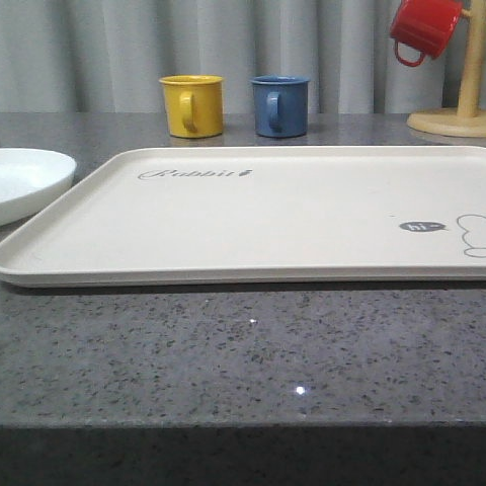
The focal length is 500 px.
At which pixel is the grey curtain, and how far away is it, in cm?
(53, 57), 74.9 cm
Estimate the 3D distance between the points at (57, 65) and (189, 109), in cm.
32.6
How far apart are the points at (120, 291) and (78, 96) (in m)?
0.676
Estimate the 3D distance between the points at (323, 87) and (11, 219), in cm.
57.3
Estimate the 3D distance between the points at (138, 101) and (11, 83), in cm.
18.9
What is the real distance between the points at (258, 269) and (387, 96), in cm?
60.4
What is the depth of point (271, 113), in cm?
58.3
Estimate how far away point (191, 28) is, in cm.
79.7
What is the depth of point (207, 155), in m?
0.503
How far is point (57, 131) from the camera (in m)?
0.782
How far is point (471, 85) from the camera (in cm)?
65.6
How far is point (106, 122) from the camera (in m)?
0.844
